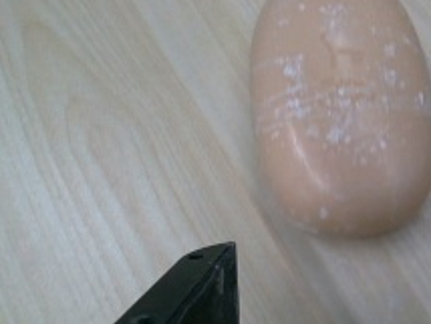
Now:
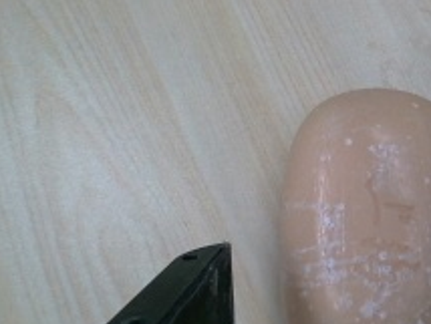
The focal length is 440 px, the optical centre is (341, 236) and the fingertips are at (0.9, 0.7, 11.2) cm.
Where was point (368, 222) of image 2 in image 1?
[325, 66]
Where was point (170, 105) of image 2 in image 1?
[144, 24]
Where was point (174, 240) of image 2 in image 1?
[157, 133]
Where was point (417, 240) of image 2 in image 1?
[371, 76]
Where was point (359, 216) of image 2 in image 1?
[317, 62]
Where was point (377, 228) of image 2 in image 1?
[334, 70]
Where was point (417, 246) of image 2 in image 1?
[372, 81]
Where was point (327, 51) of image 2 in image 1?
out of view
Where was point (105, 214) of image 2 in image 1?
[93, 119]
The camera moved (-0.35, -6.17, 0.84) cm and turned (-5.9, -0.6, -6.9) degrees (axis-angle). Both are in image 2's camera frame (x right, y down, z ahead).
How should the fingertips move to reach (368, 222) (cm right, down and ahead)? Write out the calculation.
Match in image 1: (325, 66)
Lens distortion: small
Without the rotation = (325, 66) rotated by (5.9, 0.6, 6.9) degrees = (353, 11)
Disparity in y = 11 - 222 = -211 px
Pixels from centre = 11 - 236 = -225 px
Depth = (focal length × move down - pixels from centre × move ahead) / disparity = (440 × (-6.17) - (-225) × 0.84) / (-211) = (-2714.8 - (-189)) / (-211) = -2525.8 / (-211) = 12.0 cm
Right of the camera = (x - centre x) × depth / focal length = (368 - 341) × 12.0 / 440 = 0.7 cm
Down from the camera = (y - centre y) × depth / focal length = (222 - 236) × 12.0 / 440 = -0.4 cm
Offset = (right, down, depth) - fingertips = (0.7, -0.4, 12.0) - (0.9, 0.7, 11.2) = (-0.2, -1.1, 0.8) cm
Would closing now pinch that exact spot? maybe
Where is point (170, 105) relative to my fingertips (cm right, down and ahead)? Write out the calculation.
Match in image 1: (144, 24)
Lens distortion: small
Without the rotation = (144, 24) rotated by (5.9, 0.6, 6.9) degrees = (169, -58)
Disparity in y = -58 - 105 = -163 px
Pixels from centre = -58 - 236 = -294 px
Depth = (focal length × move down - pixels from centre × move ahead) / disparity = (440 × (-6.17) - (-294) × 0.84) / (-163) = (-2714.8 - (-246.96)) / (-163) = -2467.84 / (-163) = 15.1 cm
Right of the camera = (x - centre x) × depth / focal length = (170 - 341) × 15.1 / 440 = -5.9 cm
Down from the camera = (y - centre y) × depth / focal length = (105 - 236) × 15.1 / 440 = -4.5 cm
Offset = (right, down, depth) - fingertips = (-5.9, -4.5, 15.1) - (0.9, 0.7, 11.2) = (-6.8, -5.2, 3.9) cm
Would closing now pinch that exact spot? no
